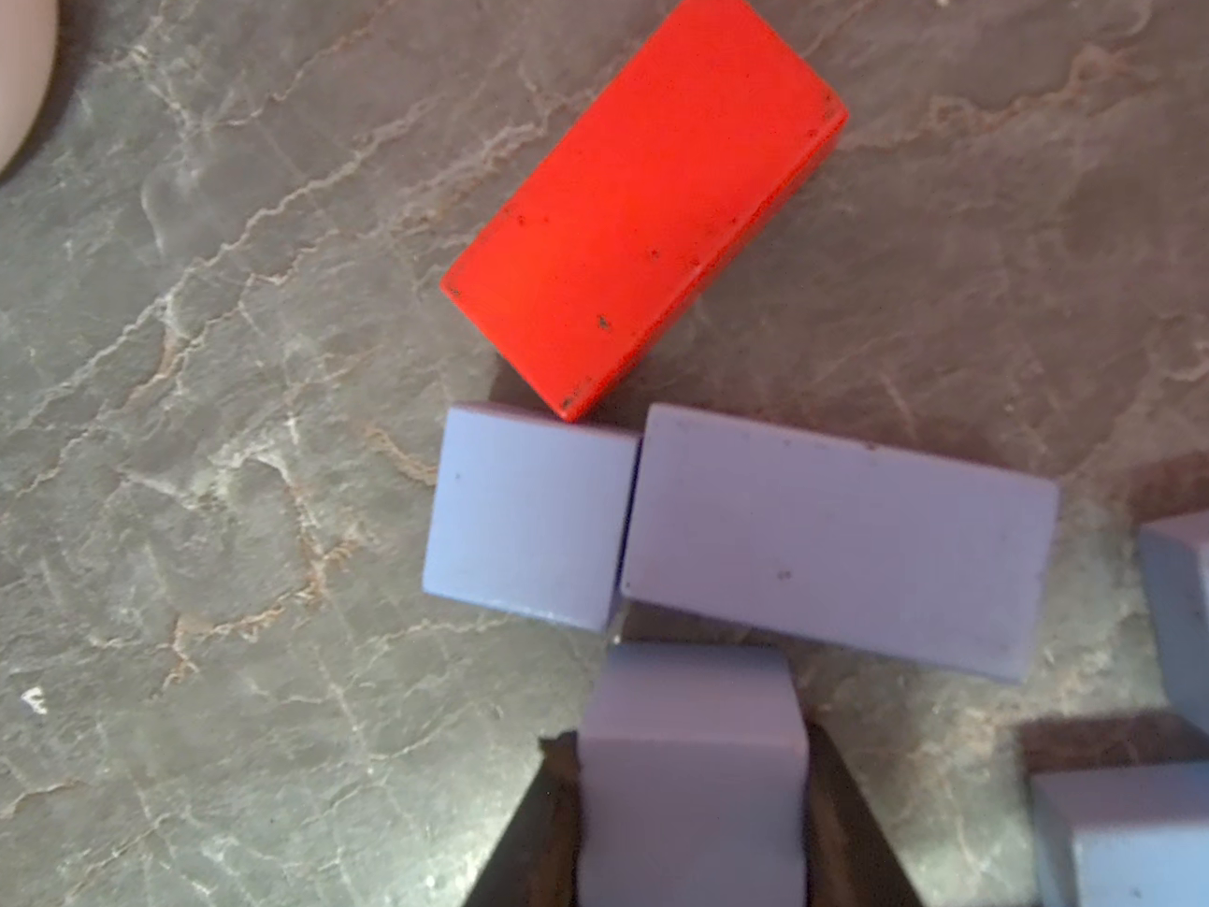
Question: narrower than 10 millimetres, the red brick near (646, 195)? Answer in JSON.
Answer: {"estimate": false}

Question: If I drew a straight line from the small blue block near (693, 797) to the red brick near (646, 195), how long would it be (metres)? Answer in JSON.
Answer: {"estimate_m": 0.077}

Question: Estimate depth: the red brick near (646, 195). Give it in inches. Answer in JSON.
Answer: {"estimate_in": 3.7}

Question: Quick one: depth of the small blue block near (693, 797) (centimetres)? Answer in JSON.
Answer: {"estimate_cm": 8.0}

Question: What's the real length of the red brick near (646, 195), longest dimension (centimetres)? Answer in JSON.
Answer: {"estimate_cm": 6.0}

